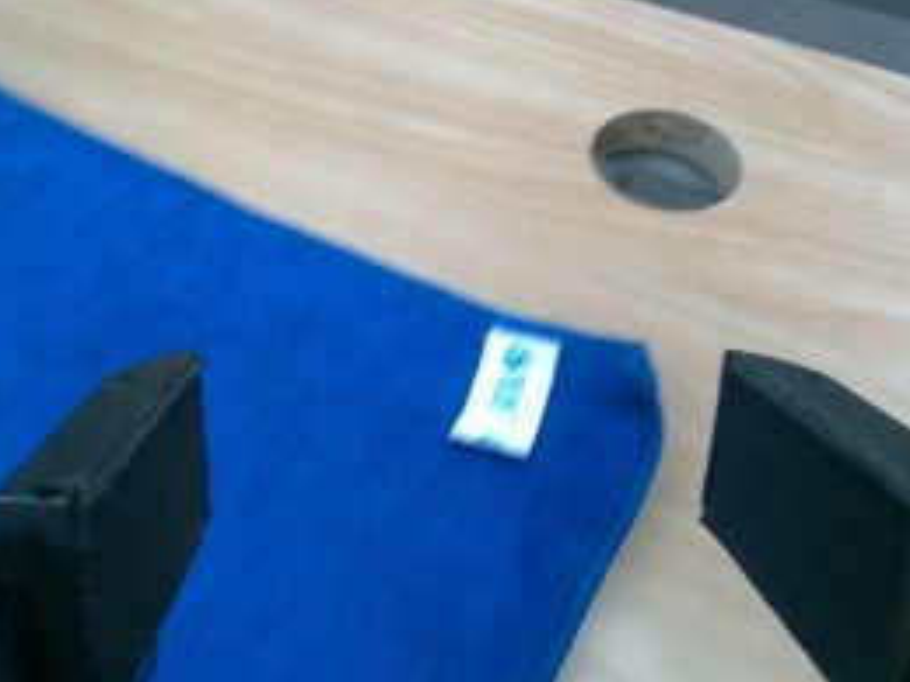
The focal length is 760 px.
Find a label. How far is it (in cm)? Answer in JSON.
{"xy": [502, 417], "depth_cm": 19.6}
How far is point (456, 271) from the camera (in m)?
0.23
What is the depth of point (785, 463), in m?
0.08
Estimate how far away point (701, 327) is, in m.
0.22
